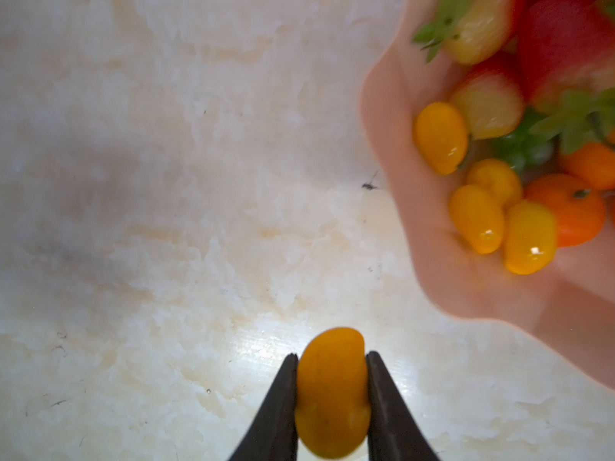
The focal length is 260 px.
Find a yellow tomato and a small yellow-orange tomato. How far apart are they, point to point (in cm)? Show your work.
Yellow tomato: at (441, 130), depth ≈ 14.7 cm
Small yellow-orange tomato: at (531, 239), depth ≈ 14.1 cm
Difference in the image plane ≈ 7.4 cm
Depth difference = 14.7 − 14.1 = 0.6 cm
Straight-line distance = √(difference in the image plane² + depth difference²) = √(7.4² + 0.6²) = 7.4 cm
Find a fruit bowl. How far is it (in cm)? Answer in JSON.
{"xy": [613, 304], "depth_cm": 14.6}
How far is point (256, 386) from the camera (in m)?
0.211
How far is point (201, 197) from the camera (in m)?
0.210
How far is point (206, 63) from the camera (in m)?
0.205
